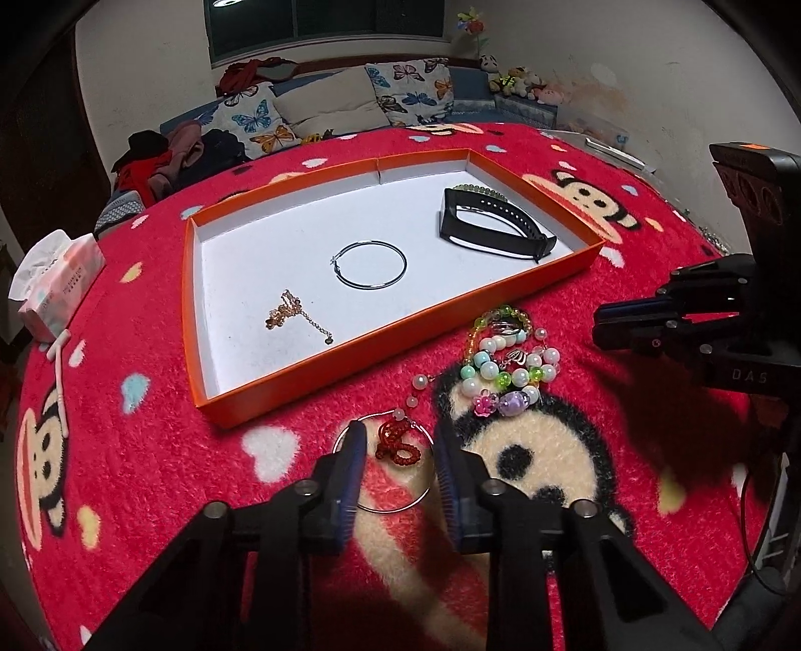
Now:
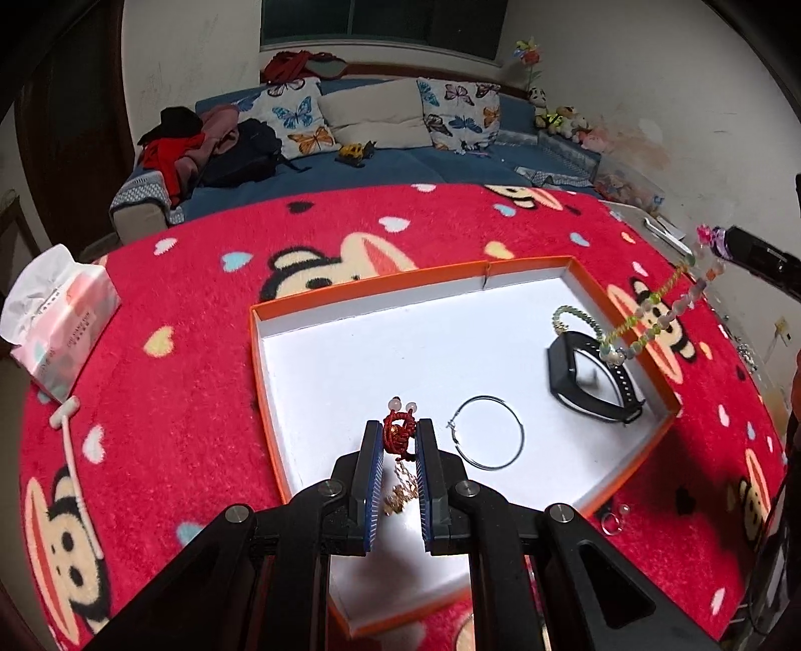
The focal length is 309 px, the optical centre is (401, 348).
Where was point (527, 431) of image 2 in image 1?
[410, 262]
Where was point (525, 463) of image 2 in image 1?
[406, 283]
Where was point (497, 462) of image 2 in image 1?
[377, 283]
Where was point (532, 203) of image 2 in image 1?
[450, 132]
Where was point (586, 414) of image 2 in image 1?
[482, 251]
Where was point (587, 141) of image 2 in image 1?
[543, 96]
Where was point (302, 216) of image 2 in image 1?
[243, 174]
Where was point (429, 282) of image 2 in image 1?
[325, 180]
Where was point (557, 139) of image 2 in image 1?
[514, 99]
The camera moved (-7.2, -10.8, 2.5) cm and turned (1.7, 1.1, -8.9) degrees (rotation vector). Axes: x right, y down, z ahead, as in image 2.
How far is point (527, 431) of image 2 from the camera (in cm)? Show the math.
Match in image 1: (410, 262)
Lens distortion: too large to triangulate
Depth ≈ 18.8 cm
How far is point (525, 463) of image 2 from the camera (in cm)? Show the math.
Match in image 1: (406, 283)
Lens distortion: too large to triangulate
Depth ≈ 17.4 cm
